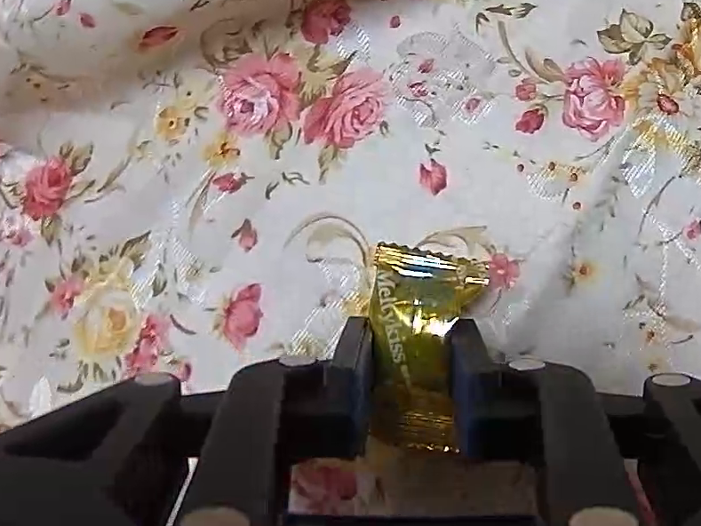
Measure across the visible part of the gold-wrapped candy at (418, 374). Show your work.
Physical size ~ 4.5 cm
Opposite edges: (410, 449), (432, 248)
Size in pixels = sqrt((432 - 410)**2 + (449 - 248)**2) = 202 px
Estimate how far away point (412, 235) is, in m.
0.183
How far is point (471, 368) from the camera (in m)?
0.102
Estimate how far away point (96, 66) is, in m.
0.187
